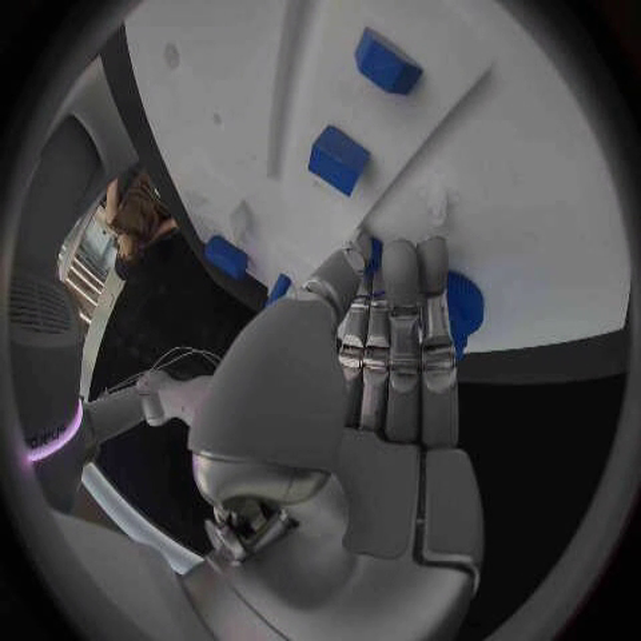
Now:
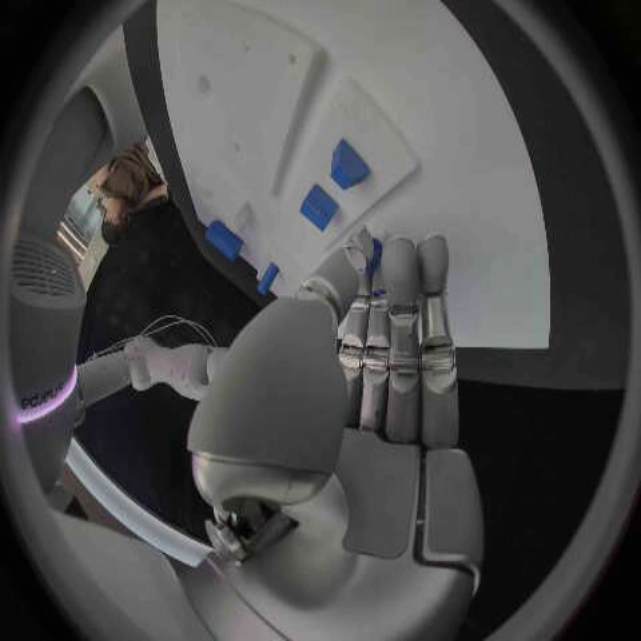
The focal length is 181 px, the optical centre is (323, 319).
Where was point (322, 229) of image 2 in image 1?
[347, 193]
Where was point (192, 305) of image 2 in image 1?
[209, 333]
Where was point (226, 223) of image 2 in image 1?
[225, 236]
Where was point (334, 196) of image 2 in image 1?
[361, 139]
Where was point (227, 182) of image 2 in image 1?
[216, 178]
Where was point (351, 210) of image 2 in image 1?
[390, 157]
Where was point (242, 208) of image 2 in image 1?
[238, 210]
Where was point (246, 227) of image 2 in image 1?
[246, 234]
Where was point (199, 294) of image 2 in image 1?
[215, 322]
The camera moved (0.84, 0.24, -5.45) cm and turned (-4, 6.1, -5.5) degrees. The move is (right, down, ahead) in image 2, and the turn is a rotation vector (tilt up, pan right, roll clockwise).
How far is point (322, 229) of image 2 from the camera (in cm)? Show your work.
In image 1: (347, 193)
Lens distortion: too large to triangulate
Depth by eye ≈ 12.4 cm
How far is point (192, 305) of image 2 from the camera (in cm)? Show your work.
In image 1: (209, 333)
Lens distortion: too large to triangulate
Depth by eye ≈ 120.4 cm
